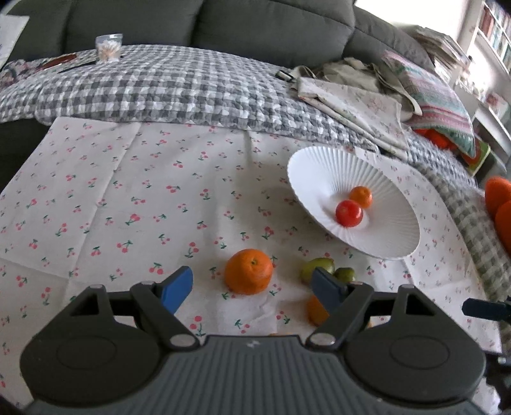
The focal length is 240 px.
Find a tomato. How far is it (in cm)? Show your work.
Position in the image: (348, 211)
Opposite edges: (349, 199), (349, 227)
Apparent span = 227 - 199 = 28 px
Actual span ≈ 3.4 cm
Depth = focal length × actual span / apparent span = 240 × 3.4 / 28 = 29.1 cm
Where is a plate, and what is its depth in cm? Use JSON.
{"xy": [323, 175], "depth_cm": 34.2}
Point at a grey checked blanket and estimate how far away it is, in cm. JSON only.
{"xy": [167, 84], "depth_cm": 37.1}
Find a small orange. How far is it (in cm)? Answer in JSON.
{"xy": [361, 195], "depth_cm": 31.9}
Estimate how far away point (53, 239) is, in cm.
19.0
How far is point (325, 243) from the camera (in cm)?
27.8
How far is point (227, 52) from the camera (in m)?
0.713
